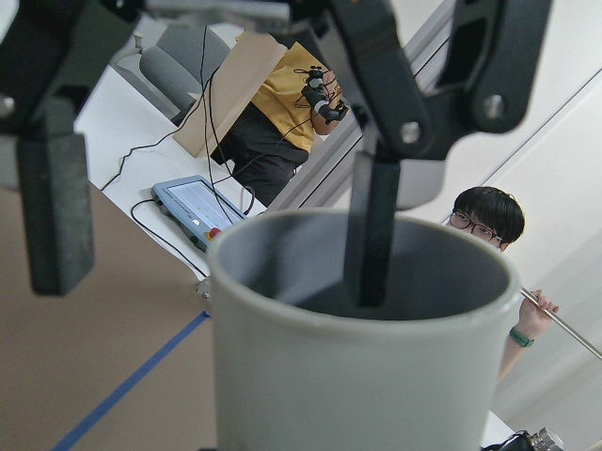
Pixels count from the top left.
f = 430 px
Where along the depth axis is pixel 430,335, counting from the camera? 9.5cm
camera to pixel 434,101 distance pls 11.3cm
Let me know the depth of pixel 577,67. 209.5cm
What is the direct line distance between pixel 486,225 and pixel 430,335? 114.3cm
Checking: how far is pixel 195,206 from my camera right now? 97.1cm
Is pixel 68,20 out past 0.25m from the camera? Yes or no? No
